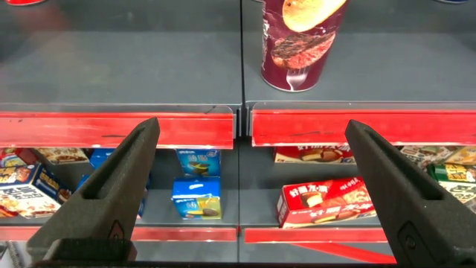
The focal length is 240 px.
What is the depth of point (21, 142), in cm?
25.8
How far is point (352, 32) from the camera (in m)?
0.317
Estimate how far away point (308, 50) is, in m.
0.214
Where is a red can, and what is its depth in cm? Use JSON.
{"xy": [301, 21], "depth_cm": 19.4}
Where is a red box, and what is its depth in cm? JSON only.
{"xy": [314, 203], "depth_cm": 47.4}
